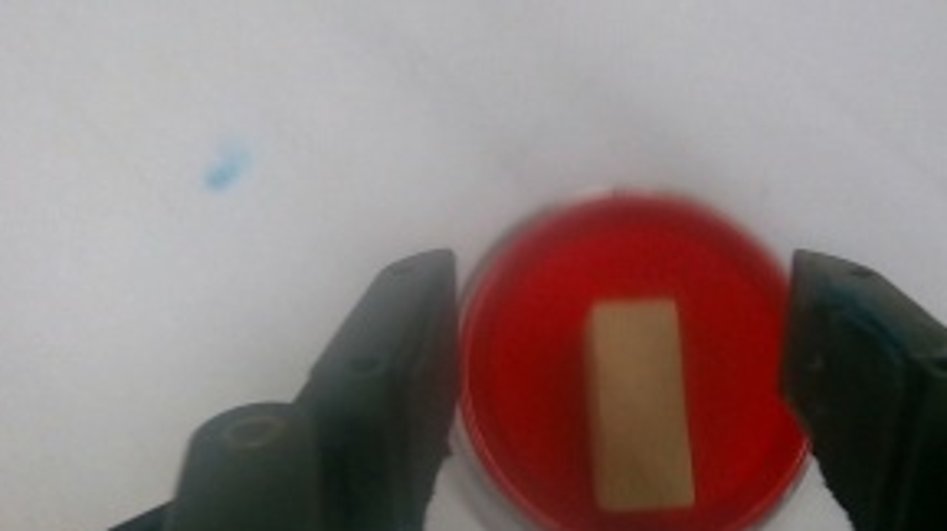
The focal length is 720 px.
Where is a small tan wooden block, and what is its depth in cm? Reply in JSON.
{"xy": [640, 401], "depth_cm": 12.2}
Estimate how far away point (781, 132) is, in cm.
18.0
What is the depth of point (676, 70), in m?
0.182
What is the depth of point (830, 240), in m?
0.175
